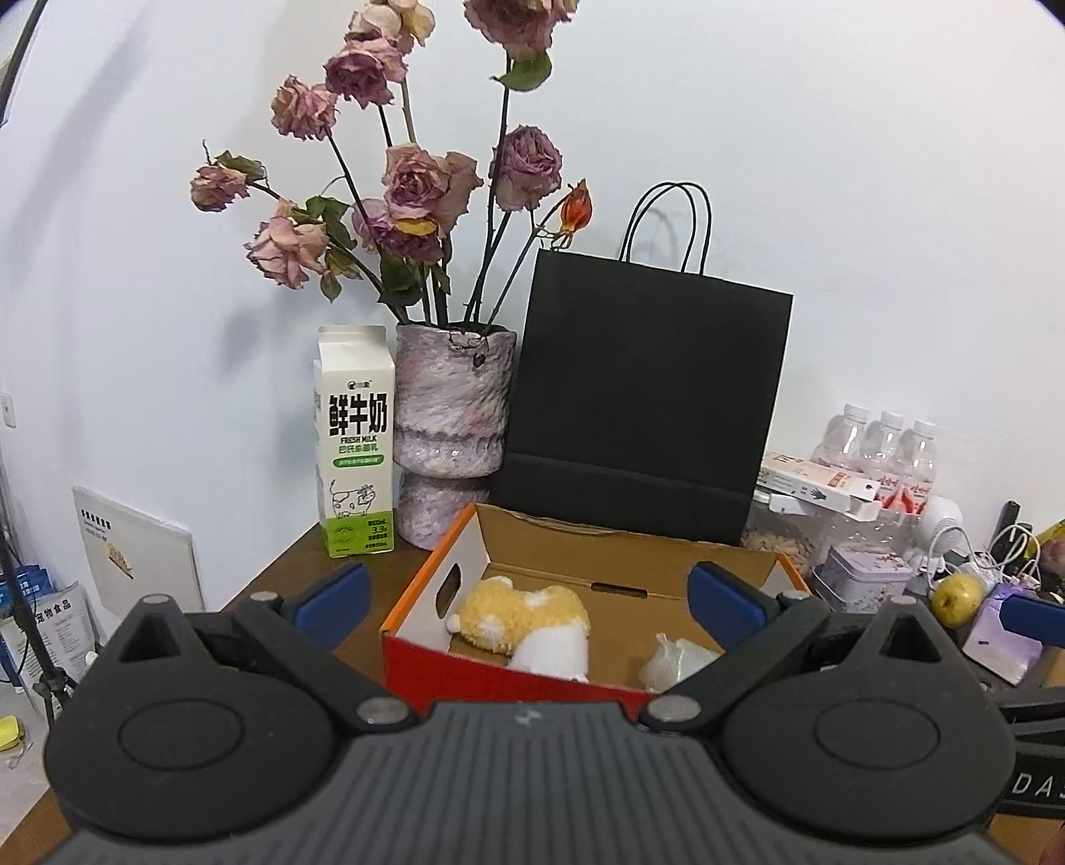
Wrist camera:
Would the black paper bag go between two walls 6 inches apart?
no
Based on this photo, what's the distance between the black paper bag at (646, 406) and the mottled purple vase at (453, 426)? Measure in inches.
about 7.3 inches
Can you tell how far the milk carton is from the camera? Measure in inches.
about 18.2 inches
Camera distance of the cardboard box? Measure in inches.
about 14.5 inches
